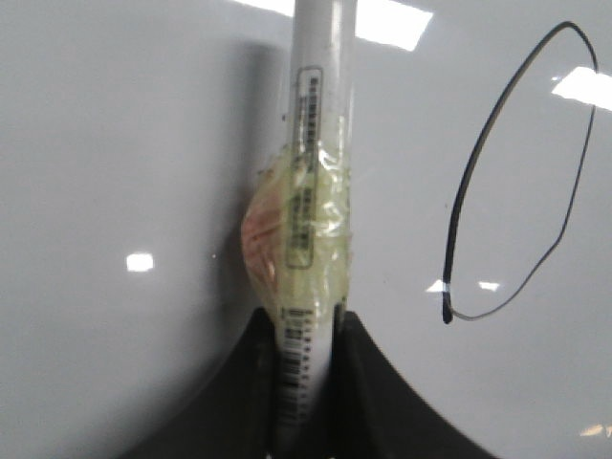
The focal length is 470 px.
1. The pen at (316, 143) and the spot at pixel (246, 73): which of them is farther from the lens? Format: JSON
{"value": "spot at pixel (246, 73)"}
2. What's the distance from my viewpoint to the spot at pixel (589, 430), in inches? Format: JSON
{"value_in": 7.4}
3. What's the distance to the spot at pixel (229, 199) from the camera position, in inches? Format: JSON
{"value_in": 5.1}
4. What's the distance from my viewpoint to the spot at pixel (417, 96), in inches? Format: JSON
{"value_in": 6.2}
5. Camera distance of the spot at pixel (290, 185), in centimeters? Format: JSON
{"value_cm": 10.5}
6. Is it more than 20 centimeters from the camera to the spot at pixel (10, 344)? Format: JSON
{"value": false}
